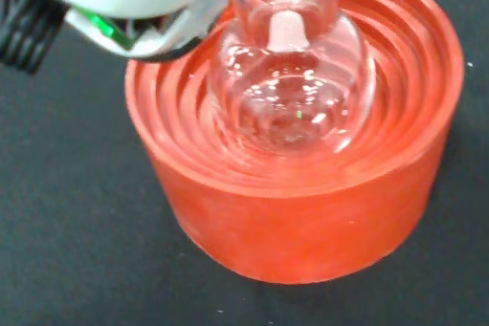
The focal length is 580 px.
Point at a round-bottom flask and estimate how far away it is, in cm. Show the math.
Location: (293, 67)
Opposite edges: (209, 76), (374, 76)
Size in the image = 374 - 209 = 165 px
Real size ~ 4.8 cm
Depth = focal length * real size / size in the image = 580 * 4.8 / 165 = 16.9 cm
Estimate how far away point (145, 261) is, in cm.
19.4
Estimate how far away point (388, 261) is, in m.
0.187
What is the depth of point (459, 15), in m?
0.244
